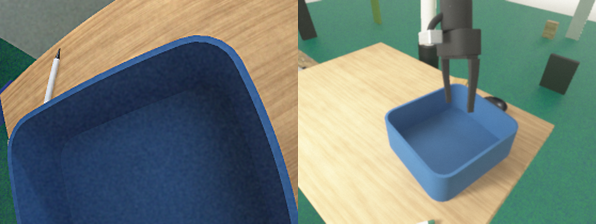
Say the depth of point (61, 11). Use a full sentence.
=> The image puts point (61, 11) at a depth of 52.7 centimeters.
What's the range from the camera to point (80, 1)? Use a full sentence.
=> Point (80, 1) lies at roughly 53.3 centimeters from the camera.
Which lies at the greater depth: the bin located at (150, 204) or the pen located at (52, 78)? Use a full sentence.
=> Checking the bin located at (150, 204) against the pen located at (52, 78), the farther from the camera turns out to be the pen.
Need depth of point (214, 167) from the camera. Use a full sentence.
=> The range from the camera to point (214, 167) is 21.5 centimeters.
